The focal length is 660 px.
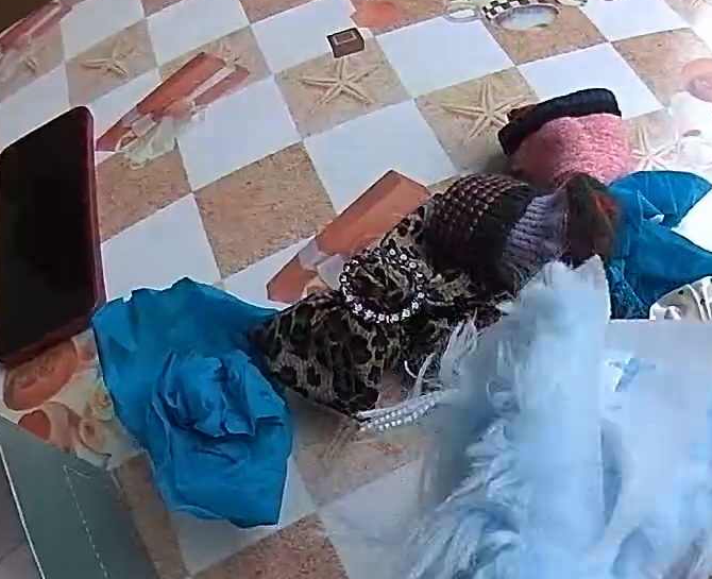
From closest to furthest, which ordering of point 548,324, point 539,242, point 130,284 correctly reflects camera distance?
point 548,324 → point 539,242 → point 130,284

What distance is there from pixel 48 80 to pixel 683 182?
428mm

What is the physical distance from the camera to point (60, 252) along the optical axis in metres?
0.348

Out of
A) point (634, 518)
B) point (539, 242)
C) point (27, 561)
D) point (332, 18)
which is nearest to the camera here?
point (634, 518)

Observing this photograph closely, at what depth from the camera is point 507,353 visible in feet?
0.374

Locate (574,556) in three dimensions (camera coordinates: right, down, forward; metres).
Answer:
(0.031, 0.039, 0.086)

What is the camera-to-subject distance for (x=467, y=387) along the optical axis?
0.113 metres

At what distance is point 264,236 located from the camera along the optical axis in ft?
1.111

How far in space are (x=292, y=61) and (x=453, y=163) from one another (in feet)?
0.435

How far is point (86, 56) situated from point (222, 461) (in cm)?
34.9

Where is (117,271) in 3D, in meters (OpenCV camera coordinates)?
(-0.132, -0.016, 0.345)

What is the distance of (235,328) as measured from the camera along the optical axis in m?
0.261

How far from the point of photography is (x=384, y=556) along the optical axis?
0.844ft

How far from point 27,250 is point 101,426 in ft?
0.410

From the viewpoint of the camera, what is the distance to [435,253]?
0.917 feet

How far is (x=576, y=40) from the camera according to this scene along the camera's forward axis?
37.9cm

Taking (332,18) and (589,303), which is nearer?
(589,303)

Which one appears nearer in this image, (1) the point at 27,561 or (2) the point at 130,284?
(1) the point at 27,561

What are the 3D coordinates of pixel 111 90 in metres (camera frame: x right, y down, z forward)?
(-0.173, -0.142, 0.415)

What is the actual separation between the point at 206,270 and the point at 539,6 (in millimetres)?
265

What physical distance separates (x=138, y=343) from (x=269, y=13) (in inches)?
10.74

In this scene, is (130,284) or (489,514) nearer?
(489,514)

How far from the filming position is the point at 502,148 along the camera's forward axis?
1.056ft
